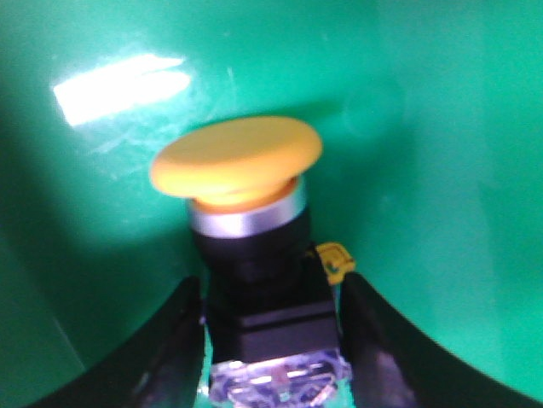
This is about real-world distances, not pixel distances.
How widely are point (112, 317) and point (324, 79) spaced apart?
0.301 ft

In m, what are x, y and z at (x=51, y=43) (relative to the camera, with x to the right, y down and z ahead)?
(-0.051, -0.037, 0.097)

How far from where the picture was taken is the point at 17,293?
0.379 feet

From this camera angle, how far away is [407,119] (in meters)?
0.116

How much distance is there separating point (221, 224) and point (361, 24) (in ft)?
0.200

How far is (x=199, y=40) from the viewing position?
0.101 m

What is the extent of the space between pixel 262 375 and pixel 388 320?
0.031 metres

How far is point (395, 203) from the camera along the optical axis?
12.6cm

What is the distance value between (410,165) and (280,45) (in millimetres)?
50

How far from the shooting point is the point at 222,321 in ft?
0.313

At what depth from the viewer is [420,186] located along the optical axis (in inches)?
4.91

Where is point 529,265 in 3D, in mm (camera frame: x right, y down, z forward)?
(85, 20, 141)

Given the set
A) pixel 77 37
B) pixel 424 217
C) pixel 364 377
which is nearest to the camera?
pixel 364 377

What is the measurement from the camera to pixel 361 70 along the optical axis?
10.9cm

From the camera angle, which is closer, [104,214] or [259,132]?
[259,132]

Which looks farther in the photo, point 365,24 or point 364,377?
point 365,24

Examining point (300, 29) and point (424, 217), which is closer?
point (300, 29)

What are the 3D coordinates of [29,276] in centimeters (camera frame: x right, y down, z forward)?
(-6.6, 2.0, 11.6)

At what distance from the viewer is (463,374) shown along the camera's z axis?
0.069 metres

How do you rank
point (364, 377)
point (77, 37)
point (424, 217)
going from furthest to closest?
1. point (424, 217)
2. point (77, 37)
3. point (364, 377)

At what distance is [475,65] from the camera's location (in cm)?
11.3

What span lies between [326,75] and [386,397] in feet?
0.250

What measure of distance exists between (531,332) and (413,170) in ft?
0.268
